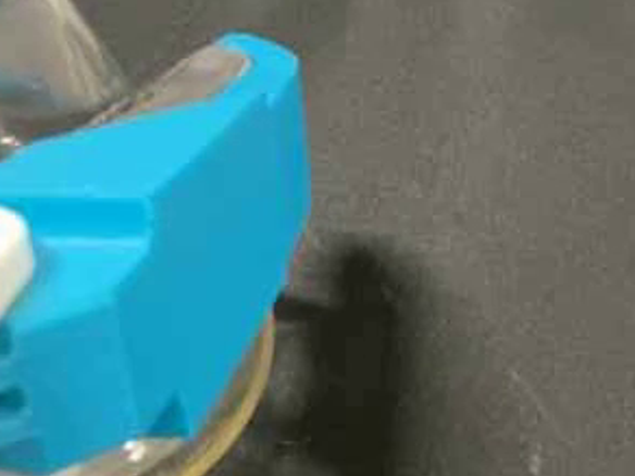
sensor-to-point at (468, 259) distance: 22.5 cm
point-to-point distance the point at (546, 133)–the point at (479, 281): 5.8 cm
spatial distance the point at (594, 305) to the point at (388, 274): 4.9 cm
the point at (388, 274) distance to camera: 22.3 cm
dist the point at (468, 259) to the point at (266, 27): 11.4 cm
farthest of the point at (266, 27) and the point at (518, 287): the point at (266, 27)
